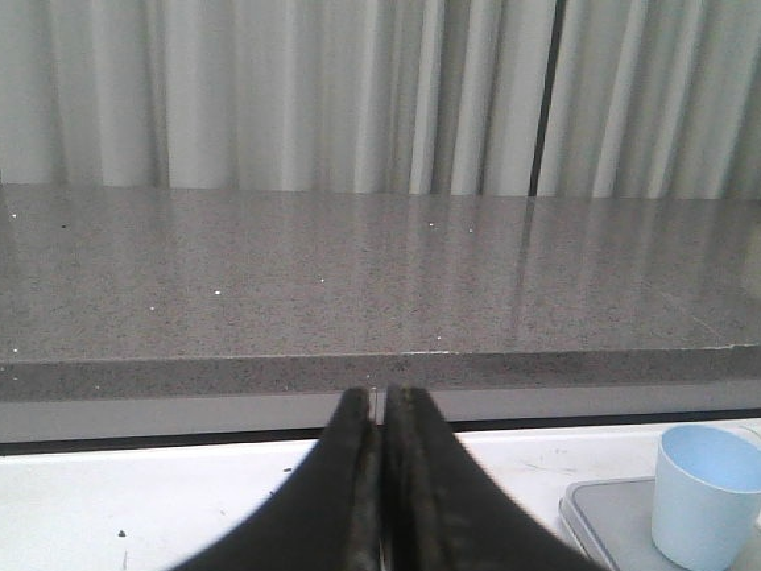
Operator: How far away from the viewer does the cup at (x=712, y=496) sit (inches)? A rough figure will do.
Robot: approx. 17 inches
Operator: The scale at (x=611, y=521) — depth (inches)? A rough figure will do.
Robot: approx. 20 inches
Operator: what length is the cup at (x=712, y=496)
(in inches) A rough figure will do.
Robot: approx. 4 inches
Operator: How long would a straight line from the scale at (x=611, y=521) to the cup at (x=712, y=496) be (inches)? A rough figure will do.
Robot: approx. 4 inches
